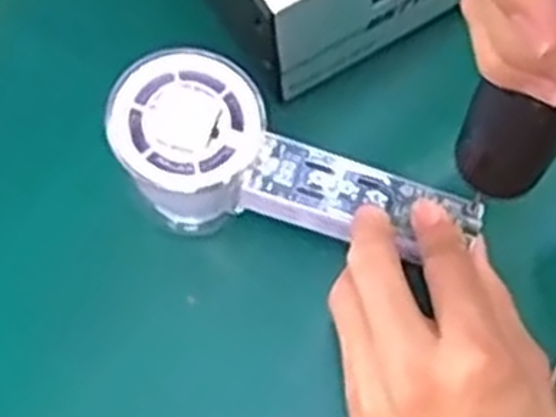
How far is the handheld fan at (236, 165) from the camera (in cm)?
40.9
